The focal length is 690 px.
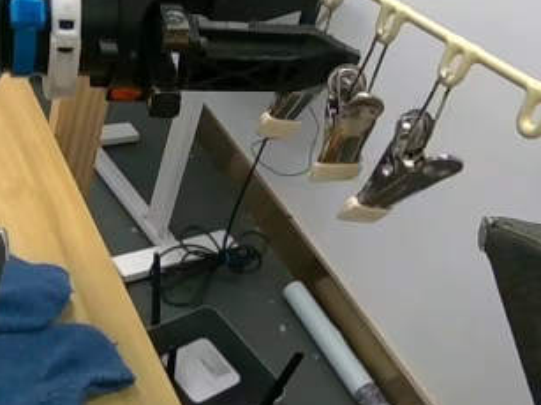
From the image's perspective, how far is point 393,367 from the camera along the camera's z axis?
4.154 feet

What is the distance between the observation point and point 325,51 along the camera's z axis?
0.28m

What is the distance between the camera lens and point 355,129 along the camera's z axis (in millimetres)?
279

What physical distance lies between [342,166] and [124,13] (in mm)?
110

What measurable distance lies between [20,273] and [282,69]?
247 millimetres

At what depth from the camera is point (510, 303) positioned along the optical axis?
10.4 cm

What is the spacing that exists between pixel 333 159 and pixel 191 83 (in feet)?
0.23

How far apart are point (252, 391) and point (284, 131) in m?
0.90

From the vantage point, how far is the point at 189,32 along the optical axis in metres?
0.25

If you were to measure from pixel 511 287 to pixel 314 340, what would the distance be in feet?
4.18

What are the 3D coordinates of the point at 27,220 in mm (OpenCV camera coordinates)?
(-176, 13, 484)

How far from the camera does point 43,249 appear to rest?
18.31 inches

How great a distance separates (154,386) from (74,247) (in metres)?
0.13

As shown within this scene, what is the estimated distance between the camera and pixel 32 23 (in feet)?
0.76

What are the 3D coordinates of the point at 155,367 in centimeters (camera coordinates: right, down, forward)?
(-6.9, 9.9, 41.5)

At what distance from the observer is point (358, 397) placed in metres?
1.25

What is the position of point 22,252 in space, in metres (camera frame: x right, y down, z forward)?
(-0.170, 0.034, 0.457)

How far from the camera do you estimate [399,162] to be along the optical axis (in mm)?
252
